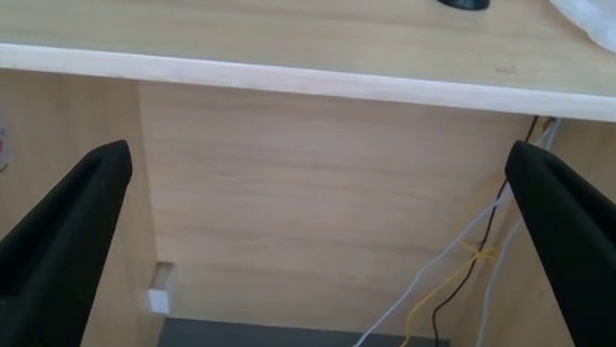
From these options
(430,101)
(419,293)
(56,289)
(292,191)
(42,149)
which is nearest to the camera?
(56,289)

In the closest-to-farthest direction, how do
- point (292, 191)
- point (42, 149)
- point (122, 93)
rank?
point (42, 149) → point (122, 93) → point (292, 191)

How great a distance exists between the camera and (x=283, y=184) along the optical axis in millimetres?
948

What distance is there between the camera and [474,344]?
1.088m

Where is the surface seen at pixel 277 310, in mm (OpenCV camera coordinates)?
(-78, 334, 1187)

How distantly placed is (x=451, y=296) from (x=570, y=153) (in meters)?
0.452

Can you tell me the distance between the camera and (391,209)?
0.986 m

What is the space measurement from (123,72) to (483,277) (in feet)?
3.035

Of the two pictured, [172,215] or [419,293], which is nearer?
[172,215]

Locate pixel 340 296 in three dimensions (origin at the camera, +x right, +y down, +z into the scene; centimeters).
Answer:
(7.2, 28.9, 114.7)

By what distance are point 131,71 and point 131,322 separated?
0.722 metres

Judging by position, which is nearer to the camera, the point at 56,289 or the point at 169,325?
the point at 56,289

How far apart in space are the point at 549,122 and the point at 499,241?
0.274 meters

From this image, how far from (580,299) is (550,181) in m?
0.028

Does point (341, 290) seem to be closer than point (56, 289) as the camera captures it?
No

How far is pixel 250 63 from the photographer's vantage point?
33.7 centimetres

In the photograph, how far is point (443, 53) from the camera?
382mm

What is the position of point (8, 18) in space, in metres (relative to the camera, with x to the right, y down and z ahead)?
(-0.228, -0.117, 0.361)

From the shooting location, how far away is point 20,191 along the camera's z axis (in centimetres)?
49.7

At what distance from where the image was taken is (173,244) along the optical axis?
1.054 m

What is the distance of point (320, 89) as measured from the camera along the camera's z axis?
0.347 meters

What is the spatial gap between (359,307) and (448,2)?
0.847 meters

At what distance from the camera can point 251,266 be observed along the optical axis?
43.16 inches
